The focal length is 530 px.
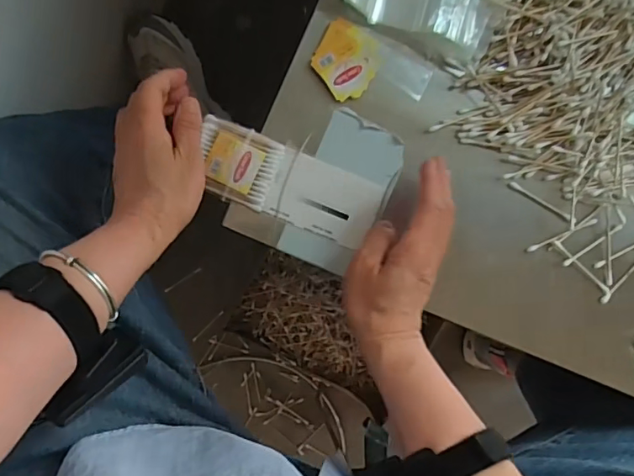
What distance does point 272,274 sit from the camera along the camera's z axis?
2.831 ft

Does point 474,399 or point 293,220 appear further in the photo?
point 474,399

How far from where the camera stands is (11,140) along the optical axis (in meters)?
0.455

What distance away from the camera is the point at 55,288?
316 millimetres

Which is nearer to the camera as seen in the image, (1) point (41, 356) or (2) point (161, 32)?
(1) point (41, 356)

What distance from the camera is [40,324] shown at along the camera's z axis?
0.306 meters

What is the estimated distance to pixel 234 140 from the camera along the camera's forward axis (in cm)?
44.9

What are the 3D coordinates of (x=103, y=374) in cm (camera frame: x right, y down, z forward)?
(-14.5, 9.2, 35.6)

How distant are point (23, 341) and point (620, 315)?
482 mm

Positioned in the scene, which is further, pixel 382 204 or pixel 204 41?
pixel 204 41

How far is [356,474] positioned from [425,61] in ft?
1.175

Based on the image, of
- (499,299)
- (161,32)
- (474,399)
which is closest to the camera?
(499,299)

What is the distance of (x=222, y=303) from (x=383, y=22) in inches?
23.22

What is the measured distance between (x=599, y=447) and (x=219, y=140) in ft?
1.449

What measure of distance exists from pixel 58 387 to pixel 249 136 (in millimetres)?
242

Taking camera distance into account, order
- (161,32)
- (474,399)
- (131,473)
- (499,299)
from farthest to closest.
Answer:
(474,399)
(161,32)
(499,299)
(131,473)

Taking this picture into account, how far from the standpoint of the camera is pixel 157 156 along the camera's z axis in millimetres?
375

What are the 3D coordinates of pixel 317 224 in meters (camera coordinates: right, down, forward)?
(0.000, -0.012, 0.465)

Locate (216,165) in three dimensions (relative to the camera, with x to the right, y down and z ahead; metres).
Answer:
(-0.085, -0.062, 0.446)

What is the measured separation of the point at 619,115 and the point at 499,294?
7.54 inches

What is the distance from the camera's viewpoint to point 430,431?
349 millimetres

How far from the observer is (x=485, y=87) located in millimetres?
476

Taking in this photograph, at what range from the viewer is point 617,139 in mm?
474
